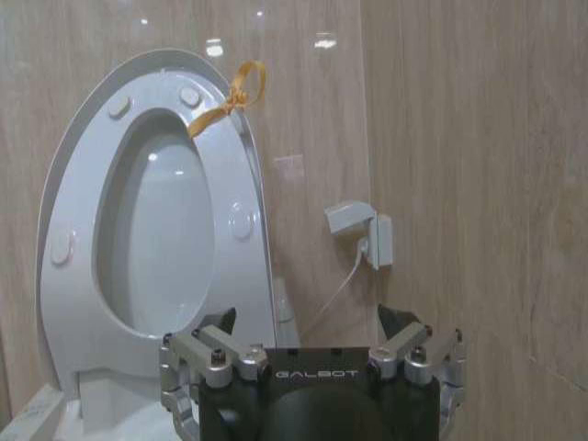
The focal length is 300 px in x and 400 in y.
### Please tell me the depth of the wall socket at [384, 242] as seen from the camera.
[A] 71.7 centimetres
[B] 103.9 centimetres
A

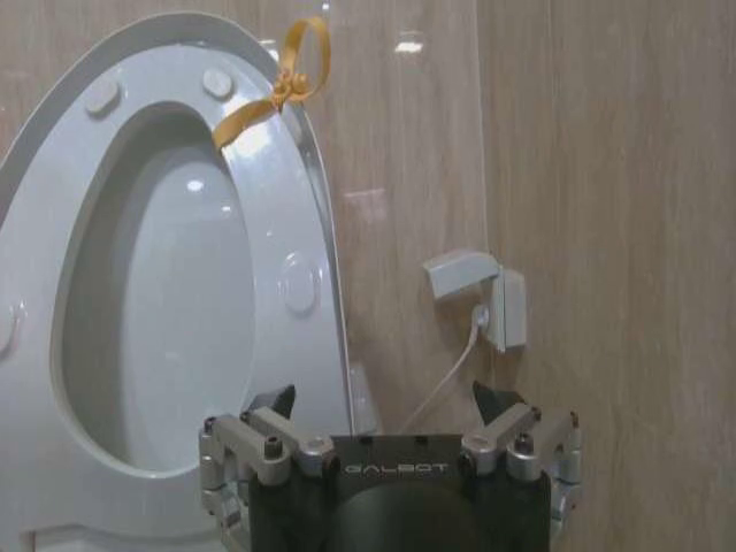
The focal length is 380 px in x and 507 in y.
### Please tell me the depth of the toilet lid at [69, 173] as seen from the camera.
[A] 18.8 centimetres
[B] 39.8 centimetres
B

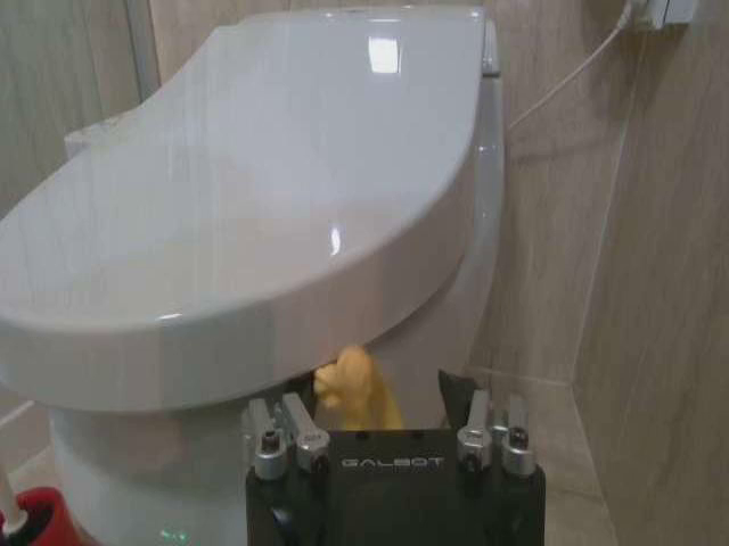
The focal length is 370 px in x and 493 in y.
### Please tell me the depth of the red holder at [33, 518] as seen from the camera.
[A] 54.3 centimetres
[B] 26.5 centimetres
A

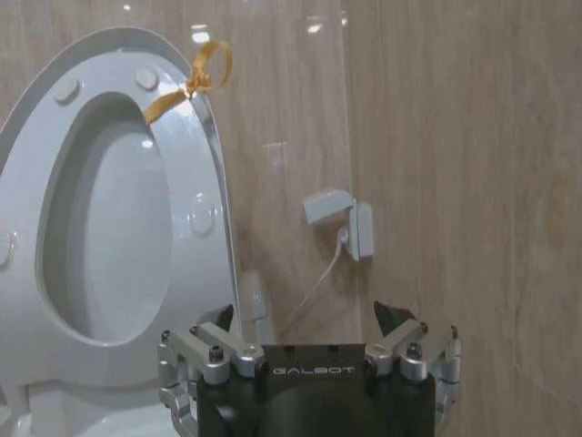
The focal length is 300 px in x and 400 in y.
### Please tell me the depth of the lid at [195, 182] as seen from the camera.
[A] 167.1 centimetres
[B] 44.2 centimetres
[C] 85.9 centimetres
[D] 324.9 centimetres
B

